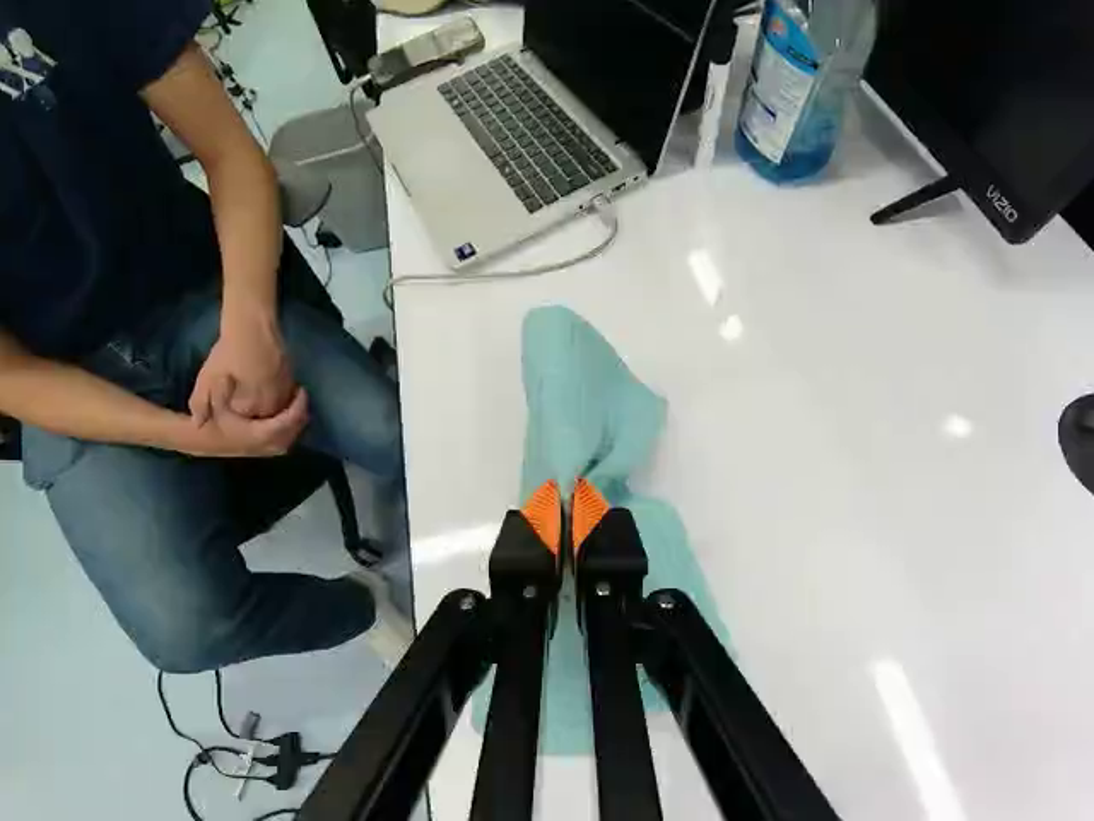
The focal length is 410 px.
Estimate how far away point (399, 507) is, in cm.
113.5
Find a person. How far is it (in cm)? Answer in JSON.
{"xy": [173, 430], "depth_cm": 48.3}
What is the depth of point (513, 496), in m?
0.30
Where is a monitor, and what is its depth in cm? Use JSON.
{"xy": [1009, 103], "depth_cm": 26.1}
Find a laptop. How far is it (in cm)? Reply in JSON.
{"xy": [522, 144], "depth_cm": 44.2}
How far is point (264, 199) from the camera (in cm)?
52.5
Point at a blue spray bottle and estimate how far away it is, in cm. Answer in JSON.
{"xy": [802, 94], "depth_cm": 32.1}
